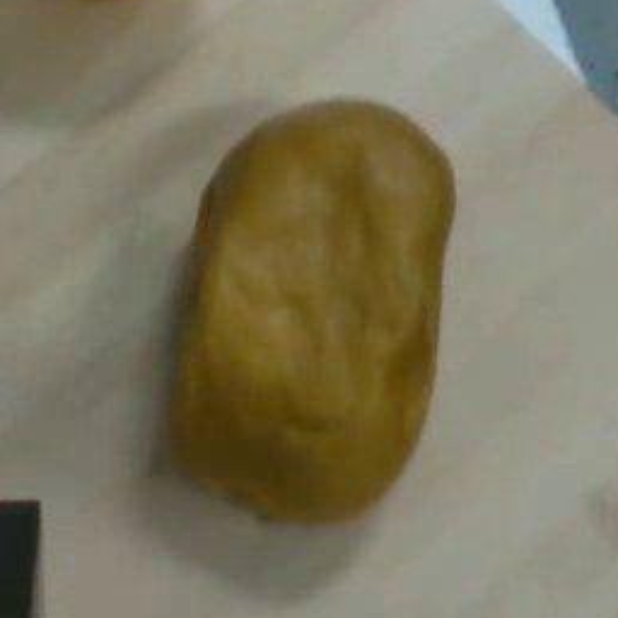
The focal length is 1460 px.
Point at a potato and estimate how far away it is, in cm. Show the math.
Location: (324, 213)
Edge pixels: (288, 518), (338, 101)
Size in pixels = sqrt((338 - 288)^2 + (518 - 101)^2) = 420 px
Real size: about 9.0 cm
Distance from the camera = focal length * real size / size in pixels = 1460 * 9.0 / 420 = 31.3 cm
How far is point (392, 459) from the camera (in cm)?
29.5
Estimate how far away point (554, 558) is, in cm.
32.6
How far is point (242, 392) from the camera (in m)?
0.293
